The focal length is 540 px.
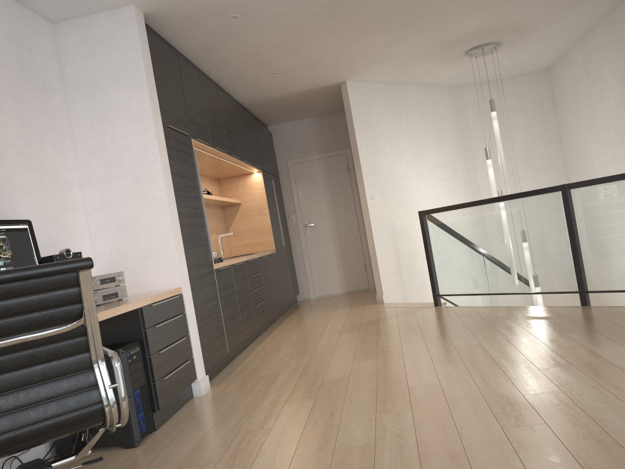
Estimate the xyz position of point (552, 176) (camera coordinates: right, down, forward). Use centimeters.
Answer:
(342, -83, 773)

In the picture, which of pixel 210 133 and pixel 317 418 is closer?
pixel 317 418

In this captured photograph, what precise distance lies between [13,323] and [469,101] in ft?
24.0

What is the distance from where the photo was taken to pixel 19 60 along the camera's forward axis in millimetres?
3321

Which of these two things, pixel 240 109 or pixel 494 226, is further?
pixel 240 109

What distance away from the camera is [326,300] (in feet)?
25.4

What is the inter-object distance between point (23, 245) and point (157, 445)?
4.11ft

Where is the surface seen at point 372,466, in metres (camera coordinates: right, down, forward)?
(0.23, 0.92, 2.13)

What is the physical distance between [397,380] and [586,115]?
5046 millimetres

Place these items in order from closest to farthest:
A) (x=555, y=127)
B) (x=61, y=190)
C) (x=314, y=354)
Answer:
1. (x=61, y=190)
2. (x=314, y=354)
3. (x=555, y=127)

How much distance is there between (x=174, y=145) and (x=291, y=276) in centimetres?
405

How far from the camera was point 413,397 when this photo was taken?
2870 millimetres

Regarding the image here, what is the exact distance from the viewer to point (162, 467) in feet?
8.22

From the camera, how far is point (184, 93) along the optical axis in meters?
4.45

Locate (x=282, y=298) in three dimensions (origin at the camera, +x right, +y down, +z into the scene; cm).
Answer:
(-38, 82, 689)

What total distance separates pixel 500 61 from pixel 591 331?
4.36 metres

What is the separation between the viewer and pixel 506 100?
778cm

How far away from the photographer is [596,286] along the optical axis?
14.2ft

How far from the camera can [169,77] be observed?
164 inches

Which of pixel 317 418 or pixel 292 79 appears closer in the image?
pixel 317 418

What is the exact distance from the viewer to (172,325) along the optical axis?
3424mm

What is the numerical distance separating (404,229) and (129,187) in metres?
3.95

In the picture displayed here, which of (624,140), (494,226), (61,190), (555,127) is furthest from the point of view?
(555,127)
